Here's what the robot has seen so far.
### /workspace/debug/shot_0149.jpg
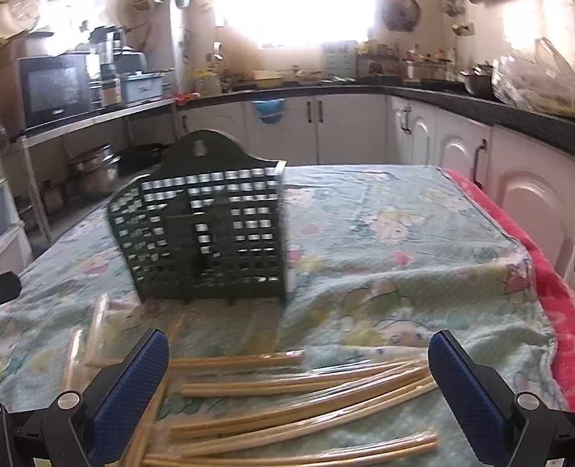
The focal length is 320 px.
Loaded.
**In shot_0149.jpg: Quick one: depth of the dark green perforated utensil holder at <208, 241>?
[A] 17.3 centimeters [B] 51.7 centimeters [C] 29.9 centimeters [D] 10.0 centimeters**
[C] 29.9 centimeters

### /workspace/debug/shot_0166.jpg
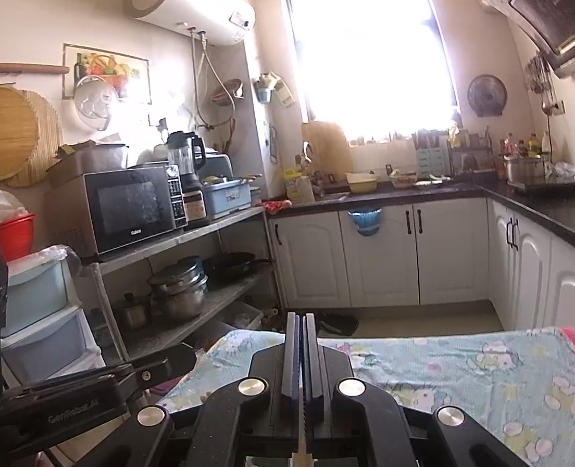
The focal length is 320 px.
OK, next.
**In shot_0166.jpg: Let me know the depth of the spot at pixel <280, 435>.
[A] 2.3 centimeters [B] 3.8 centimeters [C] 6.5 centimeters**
[C] 6.5 centimeters

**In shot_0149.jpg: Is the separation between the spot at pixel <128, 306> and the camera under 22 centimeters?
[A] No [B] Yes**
[A] No

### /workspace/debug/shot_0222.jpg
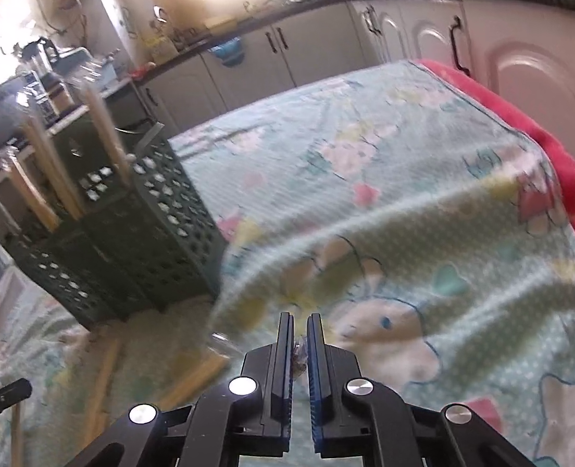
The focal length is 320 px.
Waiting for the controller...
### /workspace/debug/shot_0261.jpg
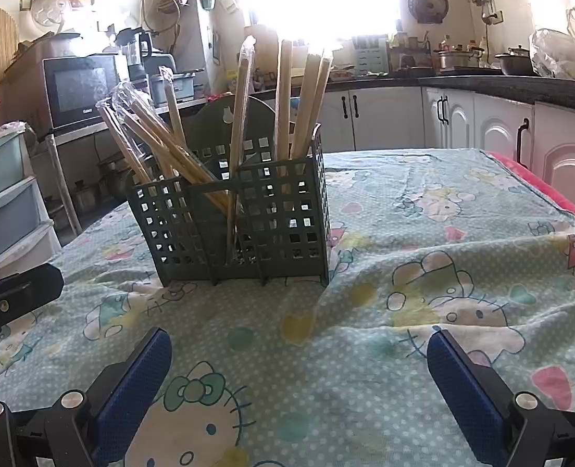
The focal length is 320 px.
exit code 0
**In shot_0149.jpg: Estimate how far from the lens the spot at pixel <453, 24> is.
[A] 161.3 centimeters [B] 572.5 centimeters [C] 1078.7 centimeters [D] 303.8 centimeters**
[A] 161.3 centimeters

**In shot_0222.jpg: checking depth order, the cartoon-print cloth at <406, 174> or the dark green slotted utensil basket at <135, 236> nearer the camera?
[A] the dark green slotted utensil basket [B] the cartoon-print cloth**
[A] the dark green slotted utensil basket

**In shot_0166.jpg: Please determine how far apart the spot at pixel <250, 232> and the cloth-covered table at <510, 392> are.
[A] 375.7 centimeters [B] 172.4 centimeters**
[B] 172.4 centimeters

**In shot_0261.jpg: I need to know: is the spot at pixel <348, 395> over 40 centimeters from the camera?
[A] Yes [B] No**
[B] No

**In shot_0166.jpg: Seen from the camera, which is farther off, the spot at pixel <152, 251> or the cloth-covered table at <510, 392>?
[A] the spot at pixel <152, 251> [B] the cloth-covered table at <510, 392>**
[A] the spot at pixel <152, 251>

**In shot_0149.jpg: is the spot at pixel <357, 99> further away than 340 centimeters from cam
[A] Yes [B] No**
[B] No

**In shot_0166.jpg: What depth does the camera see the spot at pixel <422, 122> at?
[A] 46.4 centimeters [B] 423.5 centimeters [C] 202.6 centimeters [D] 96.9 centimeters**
[C] 202.6 centimeters

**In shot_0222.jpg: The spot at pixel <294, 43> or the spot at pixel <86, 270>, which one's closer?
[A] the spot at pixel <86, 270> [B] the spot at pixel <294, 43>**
[A] the spot at pixel <86, 270>

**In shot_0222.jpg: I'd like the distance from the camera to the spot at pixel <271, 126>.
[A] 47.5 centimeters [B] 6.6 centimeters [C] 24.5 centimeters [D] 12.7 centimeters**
[A] 47.5 centimeters

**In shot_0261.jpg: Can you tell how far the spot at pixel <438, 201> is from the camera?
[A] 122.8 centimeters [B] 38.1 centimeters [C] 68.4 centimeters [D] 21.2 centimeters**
[B] 38.1 centimeters

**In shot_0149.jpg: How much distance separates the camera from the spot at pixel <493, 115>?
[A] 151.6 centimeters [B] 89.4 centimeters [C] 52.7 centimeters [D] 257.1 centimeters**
[C] 52.7 centimeters

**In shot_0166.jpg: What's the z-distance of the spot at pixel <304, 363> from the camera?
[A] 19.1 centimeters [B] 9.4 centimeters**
[B] 9.4 centimeters

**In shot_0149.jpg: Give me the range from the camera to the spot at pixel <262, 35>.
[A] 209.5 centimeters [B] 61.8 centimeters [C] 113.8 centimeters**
[A] 209.5 centimeters

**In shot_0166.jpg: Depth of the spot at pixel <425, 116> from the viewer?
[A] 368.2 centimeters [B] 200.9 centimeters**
[B] 200.9 centimeters

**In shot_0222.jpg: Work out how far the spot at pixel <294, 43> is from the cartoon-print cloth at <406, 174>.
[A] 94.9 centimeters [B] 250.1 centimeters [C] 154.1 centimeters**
[C] 154.1 centimeters

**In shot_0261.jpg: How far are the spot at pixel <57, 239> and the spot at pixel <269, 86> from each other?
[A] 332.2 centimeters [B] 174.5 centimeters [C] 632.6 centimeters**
[B] 174.5 centimeters

